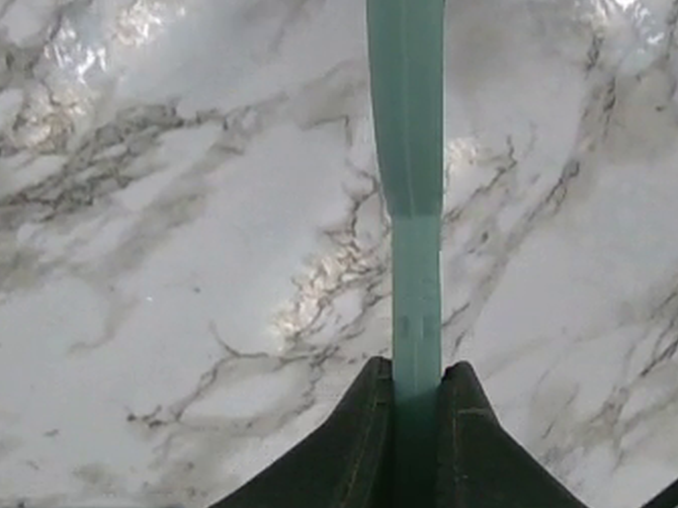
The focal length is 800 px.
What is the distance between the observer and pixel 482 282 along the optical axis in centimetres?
33.7

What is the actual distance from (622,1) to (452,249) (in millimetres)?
119

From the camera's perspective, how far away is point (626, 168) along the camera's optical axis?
0.320m

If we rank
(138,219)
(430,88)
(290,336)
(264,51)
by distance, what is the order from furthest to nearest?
(290,336)
(138,219)
(264,51)
(430,88)

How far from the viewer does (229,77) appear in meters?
0.301

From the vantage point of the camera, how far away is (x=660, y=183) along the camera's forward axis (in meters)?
0.323

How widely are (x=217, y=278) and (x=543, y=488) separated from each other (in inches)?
10.16

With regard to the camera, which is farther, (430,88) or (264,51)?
(264,51)

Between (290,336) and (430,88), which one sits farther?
(290,336)

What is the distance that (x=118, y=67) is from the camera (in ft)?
0.978

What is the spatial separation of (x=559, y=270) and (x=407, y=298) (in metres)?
0.228

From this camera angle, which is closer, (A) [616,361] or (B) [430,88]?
(B) [430,88]

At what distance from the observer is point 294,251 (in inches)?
12.90

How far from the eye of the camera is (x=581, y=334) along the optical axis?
349 mm

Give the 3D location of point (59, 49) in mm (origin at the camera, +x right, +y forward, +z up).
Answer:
(-96, 295, 71)

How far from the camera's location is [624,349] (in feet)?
1.158

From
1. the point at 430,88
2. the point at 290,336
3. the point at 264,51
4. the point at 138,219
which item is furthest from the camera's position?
the point at 290,336

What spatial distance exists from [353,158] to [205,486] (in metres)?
0.167

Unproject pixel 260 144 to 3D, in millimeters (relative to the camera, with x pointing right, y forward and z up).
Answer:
(-29, 310, 41)

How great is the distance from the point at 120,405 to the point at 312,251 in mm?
107

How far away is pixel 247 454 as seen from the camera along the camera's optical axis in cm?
36.4

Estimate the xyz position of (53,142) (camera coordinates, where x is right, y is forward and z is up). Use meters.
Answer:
(-0.103, 0.307, 0.040)

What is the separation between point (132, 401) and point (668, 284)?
0.240 meters
